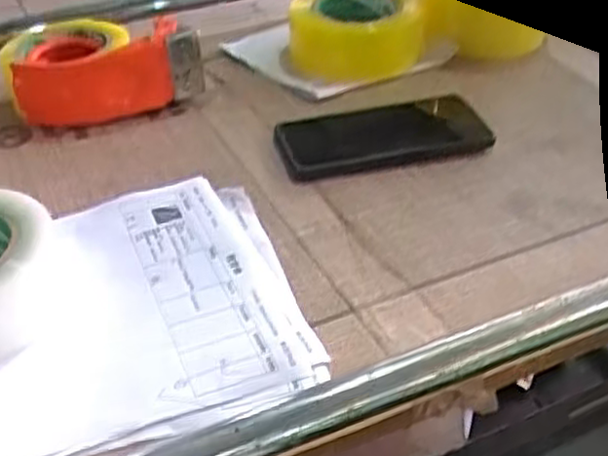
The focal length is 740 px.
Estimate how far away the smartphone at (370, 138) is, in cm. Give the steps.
Edge pixels: (280, 155), (484, 121)
Real size across the line of sight: about 15.9 cm
Size in pixels = sqrt((484 - 280)^2 + (155 - 121)^2) = 207 px
Depth = focal length * real size / size in pixels = 740 * 15.9 / 207 = 56.8 cm
